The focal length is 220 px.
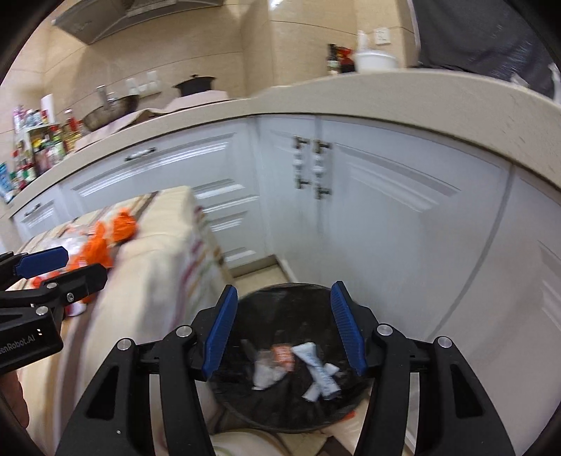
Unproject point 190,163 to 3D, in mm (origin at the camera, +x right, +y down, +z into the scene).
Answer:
(-321, -252, 666)

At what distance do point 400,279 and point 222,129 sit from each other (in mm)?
682

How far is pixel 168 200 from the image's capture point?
1.199 feet

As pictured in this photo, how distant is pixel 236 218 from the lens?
0.855 metres

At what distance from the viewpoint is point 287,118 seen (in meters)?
0.468

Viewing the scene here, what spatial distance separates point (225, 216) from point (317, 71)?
730 mm

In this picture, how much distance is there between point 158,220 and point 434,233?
387 millimetres

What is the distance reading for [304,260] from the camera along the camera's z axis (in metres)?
0.667

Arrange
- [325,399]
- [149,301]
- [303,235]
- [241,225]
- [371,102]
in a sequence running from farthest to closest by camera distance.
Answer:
[241,225] > [303,235] > [325,399] > [371,102] > [149,301]

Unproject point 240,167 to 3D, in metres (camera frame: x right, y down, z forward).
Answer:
(-0.156, -0.251, 0.754)

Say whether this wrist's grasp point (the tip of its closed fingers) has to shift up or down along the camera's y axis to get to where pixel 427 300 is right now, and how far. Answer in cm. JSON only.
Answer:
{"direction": "down", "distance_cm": 5.3}

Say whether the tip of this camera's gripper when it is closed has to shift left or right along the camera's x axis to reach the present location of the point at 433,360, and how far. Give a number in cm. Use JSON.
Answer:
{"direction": "right", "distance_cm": 5.4}

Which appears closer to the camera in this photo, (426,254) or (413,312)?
(426,254)

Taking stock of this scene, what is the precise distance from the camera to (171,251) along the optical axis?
0.787ft

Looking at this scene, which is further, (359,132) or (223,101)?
(223,101)

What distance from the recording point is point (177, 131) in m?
0.589

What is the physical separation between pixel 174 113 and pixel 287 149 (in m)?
0.395

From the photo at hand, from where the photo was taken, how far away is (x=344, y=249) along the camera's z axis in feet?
1.390

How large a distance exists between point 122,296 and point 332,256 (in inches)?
16.48

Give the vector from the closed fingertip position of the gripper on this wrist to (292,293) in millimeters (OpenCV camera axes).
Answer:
(17, 71, 266)

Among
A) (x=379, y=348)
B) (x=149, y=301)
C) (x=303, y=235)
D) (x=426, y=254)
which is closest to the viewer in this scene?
(x=379, y=348)

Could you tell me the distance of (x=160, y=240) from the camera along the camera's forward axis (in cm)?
24.6

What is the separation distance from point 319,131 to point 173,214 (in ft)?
0.988

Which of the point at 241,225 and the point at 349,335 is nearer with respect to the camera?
the point at 349,335

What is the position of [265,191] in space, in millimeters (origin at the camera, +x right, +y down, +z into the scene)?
(-70, -176, 831)

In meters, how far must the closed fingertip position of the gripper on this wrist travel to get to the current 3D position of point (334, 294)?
0.033

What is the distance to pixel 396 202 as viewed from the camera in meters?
0.261
